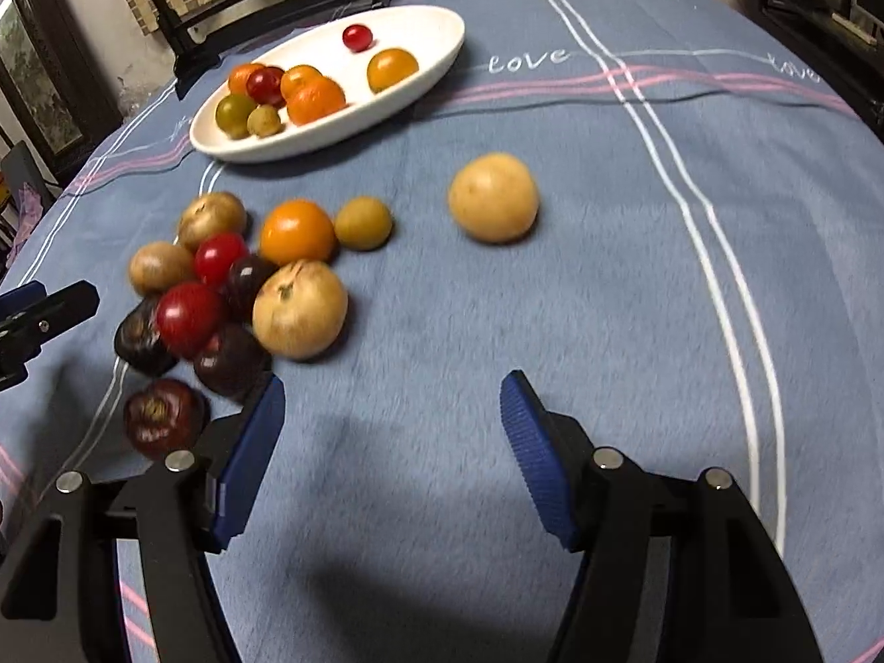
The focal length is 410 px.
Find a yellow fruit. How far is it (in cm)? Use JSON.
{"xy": [361, 223], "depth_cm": 18.8}
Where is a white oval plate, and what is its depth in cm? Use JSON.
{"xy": [431, 32], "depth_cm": 32.7}
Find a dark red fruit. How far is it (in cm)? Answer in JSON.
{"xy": [192, 310], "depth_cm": 16.3}
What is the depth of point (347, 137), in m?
0.272
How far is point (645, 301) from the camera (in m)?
0.135
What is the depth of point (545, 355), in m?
0.138
